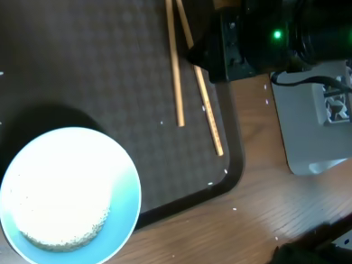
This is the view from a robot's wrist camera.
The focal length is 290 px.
Q1. gripper to the bowl @ x=70, y=202: go left or go right?
A1. Left

Q2. By how much should the gripper move forward to bring its tips level with the bowl @ x=70, y=202, in centimeters?
A2. 15.7 cm

